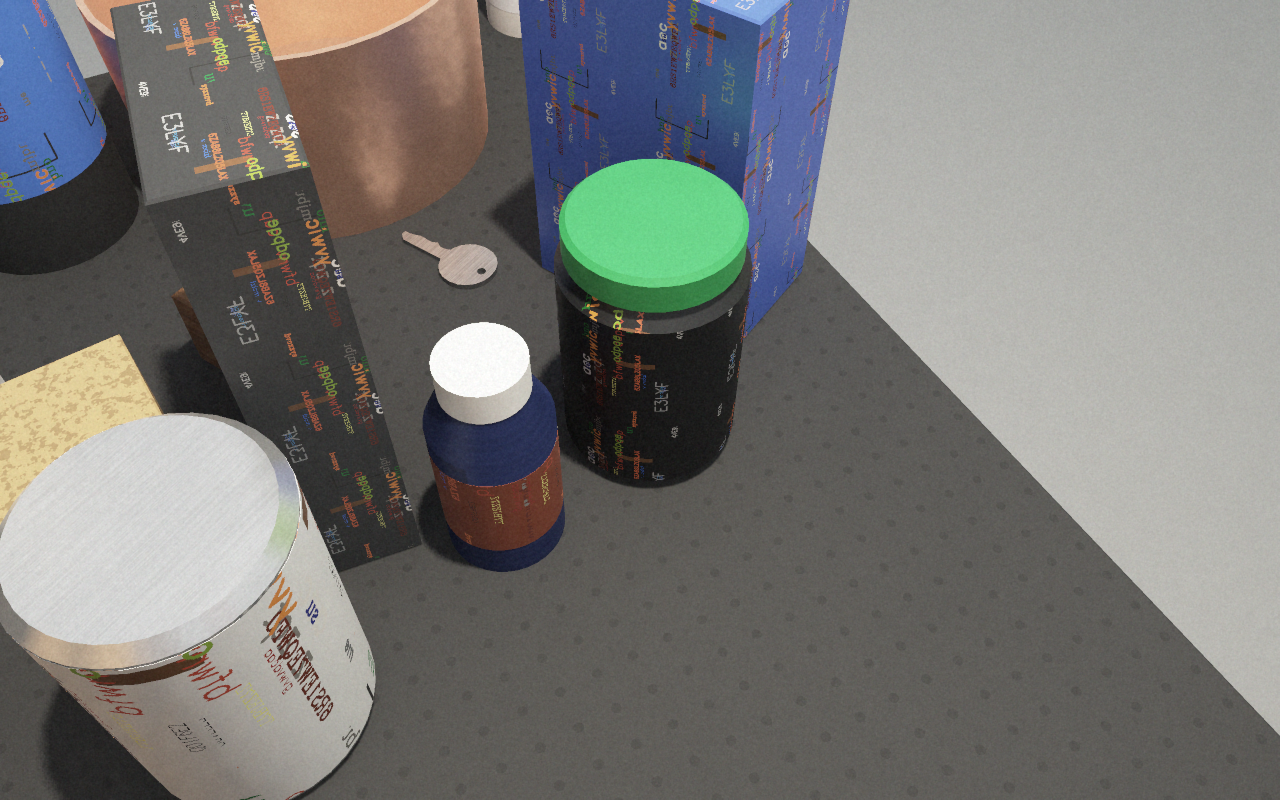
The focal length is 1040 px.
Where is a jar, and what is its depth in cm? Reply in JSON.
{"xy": [651, 315], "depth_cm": 32.7}
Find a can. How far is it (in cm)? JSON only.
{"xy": [190, 606], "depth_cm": 24.2}
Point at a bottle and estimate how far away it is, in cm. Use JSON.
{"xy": [494, 449], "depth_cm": 32.1}
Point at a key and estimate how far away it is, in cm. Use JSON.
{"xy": [458, 262], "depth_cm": 46.8}
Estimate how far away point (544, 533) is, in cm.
36.5
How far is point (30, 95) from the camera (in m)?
0.414
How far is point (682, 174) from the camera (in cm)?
34.6
